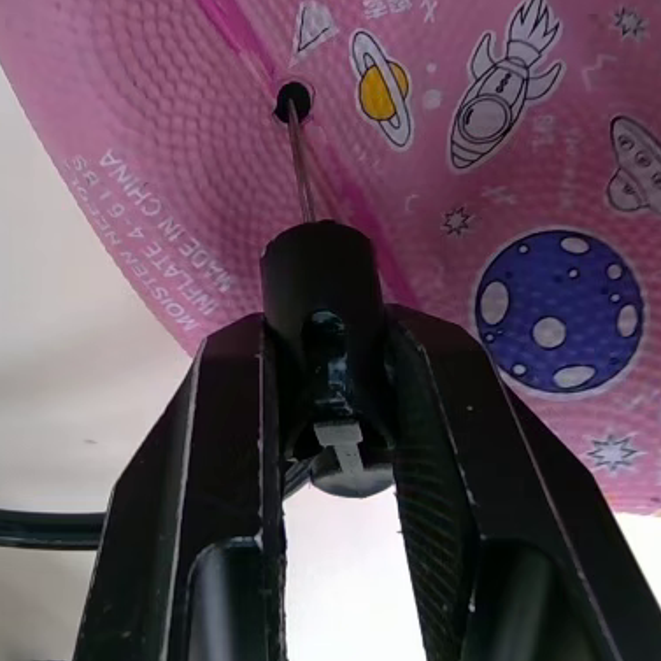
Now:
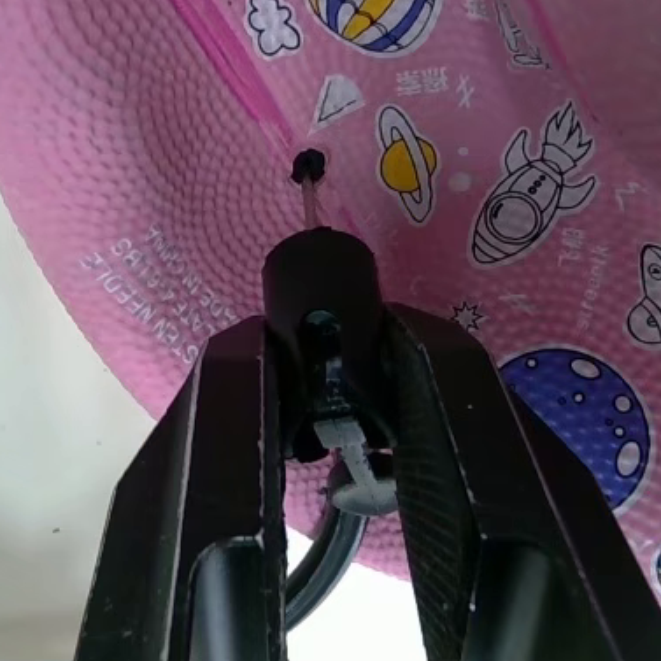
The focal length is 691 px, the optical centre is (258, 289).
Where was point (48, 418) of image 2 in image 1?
[35, 302]
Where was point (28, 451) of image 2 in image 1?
[19, 334]
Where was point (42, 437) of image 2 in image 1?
[31, 321]
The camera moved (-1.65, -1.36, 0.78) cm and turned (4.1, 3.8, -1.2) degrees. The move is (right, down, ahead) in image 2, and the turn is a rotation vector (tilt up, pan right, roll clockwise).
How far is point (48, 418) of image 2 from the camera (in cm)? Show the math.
In image 1: (35, 302)
Lens distortion: small
With the camera's turn undone = (35, 302) rotated by (-4.1, -3.8, 1.2) degrees = (-19, 347)
Shift in y = 347 − 418 = -71 px
Pixels from centre = 347 − 289 = 58 px
Depth = (focal length × move down − pixels from centre × move ahead) ÷ shift = (691 × (-1.36) − 58 × 0.78) ÷ (-71) = (-939.76 − 45.24) ÷ (-71) = -985 ÷ (-71) = 13.9 cm
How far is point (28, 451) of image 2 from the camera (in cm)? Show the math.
In image 1: (19, 334)
Lens distortion: small
With the camera's turn undone = (19, 334) rotated by (-4.1, -3.8, 1.2) degrees = (-37, 380)
Shift in y = 380 − 451 = -71 px
Pixels from centre = 380 − 289 = 91 px
Depth = (focal length × move down − pixels from centre × move ahead) ÷ shift = (691 × (-1.36) − 91 × 0.78) ÷ (-71) = (-939.76 − 70.98) ÷ (-71) = -1010.74 ÷ (-71) = 14.2 cm
